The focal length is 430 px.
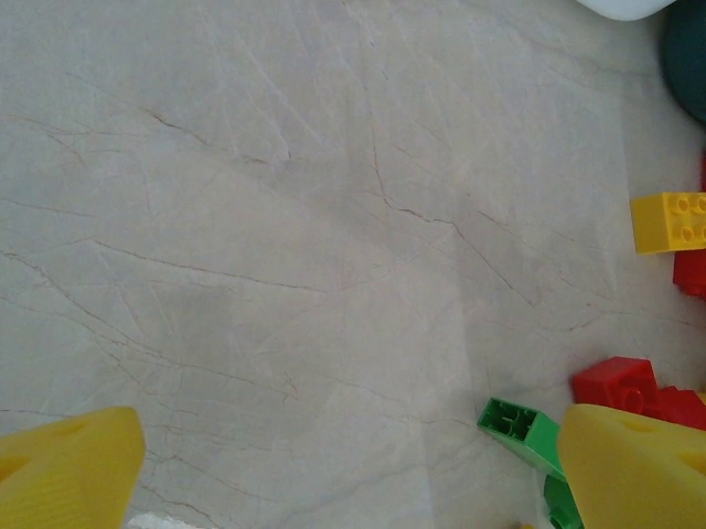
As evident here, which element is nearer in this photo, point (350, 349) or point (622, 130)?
point (350, 349)

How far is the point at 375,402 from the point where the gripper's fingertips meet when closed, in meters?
0.10

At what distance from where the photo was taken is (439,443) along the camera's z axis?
19.3 cm

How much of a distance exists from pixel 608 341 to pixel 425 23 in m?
0.19

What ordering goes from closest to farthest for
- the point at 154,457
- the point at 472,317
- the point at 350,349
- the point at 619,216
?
the point at 154,457
the point at 350,349
the point at 472,317
the point at 619,216

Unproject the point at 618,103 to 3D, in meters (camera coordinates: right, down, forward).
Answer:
(0.159, -0.095, 0.251)

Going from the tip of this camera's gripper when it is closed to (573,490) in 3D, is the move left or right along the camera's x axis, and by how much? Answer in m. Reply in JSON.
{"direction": "right", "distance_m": 0.047}

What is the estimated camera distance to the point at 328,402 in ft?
0.58

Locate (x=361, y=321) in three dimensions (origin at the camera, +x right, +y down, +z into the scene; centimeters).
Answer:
(0.6, 2.4, 18.7)

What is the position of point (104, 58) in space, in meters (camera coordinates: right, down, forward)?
(-0.092, -0.079, 0.163)

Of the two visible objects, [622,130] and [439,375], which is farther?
[622,130]

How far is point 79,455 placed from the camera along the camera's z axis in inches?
2.86

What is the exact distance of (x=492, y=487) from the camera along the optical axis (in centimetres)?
20.0

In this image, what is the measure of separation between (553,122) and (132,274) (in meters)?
0.22

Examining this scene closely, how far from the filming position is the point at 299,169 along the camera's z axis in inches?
7.24

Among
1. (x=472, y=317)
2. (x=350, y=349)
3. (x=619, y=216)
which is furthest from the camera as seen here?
(x=619, y=216)

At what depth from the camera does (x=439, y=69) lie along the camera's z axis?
21.2 cm

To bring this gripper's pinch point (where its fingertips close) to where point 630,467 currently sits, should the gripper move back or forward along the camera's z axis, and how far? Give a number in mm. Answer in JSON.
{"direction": "back", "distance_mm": 21}

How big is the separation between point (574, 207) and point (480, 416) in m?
0.12

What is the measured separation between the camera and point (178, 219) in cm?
16.6

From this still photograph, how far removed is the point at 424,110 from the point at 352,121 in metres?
0.04

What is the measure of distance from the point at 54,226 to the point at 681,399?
0.983 ft

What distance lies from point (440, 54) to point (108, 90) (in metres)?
0.15

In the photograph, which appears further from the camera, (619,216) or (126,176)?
(619,216)

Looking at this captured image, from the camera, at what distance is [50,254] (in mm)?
151

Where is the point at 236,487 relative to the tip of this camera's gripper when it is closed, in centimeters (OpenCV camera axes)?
(-4.3, 4.9, 7.1)

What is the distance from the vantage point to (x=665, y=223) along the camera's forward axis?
228 millimetres
